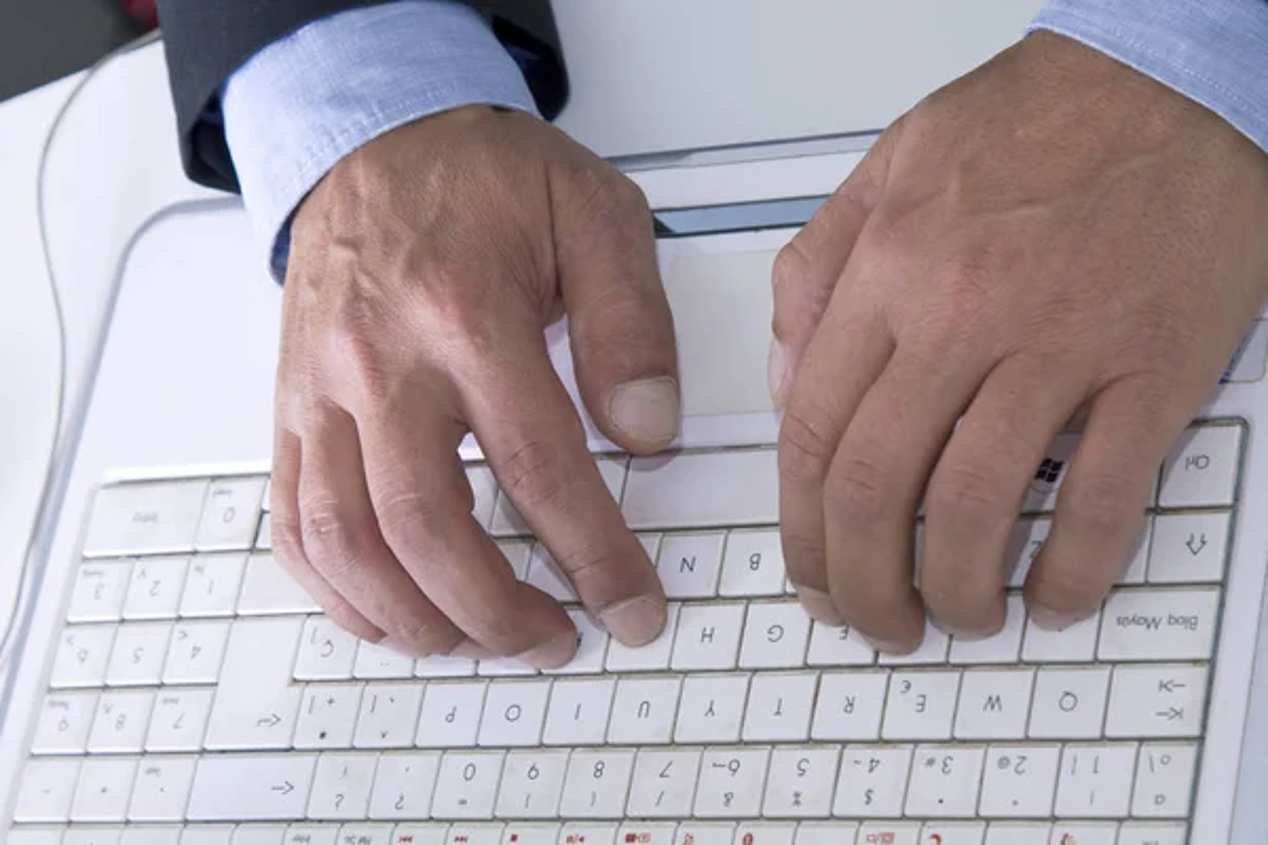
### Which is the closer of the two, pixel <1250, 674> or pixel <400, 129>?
pixel <1250, 674>

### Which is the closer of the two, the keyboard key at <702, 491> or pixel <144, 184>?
keyboard key at <702, 491>

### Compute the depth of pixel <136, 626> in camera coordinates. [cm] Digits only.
78.9

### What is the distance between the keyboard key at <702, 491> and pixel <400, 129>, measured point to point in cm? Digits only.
16.8

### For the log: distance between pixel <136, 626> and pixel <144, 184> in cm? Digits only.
18.5

